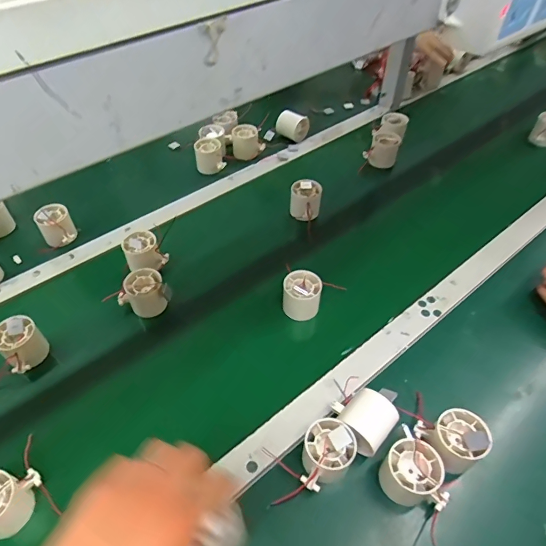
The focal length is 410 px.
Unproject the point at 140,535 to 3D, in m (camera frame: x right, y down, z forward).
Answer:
(-0.091, 0.180, 0.274)

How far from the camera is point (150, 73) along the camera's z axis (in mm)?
160

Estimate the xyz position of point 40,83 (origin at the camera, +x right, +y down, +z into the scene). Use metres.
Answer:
(-0.079, -0.064, 0.136)

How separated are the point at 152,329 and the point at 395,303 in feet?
3.249

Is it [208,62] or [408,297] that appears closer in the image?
[208,62]

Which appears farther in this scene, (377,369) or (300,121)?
(300,121)

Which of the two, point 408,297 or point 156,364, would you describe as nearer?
point 156,364

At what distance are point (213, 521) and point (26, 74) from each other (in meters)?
0.335

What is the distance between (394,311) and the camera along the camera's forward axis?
1.424m

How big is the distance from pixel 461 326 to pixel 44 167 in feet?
1.907

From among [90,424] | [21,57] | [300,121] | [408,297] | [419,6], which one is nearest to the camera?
[21,57]

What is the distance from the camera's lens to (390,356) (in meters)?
0.568

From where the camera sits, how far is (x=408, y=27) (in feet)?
0.795

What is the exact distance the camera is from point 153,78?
16.2cm

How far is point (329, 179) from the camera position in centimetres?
105.5

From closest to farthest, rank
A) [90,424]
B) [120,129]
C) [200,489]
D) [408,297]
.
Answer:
[120,129] < [200,489] < [90,424] < [408,297]

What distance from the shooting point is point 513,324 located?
608 mm

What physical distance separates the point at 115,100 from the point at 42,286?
1.782 ft

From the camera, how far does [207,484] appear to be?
34.3cm

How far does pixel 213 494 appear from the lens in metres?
0.342

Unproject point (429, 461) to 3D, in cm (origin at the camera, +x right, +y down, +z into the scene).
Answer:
(16.2, 19.6, 43.0)

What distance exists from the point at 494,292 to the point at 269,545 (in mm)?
479

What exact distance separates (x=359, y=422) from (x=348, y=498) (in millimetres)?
85
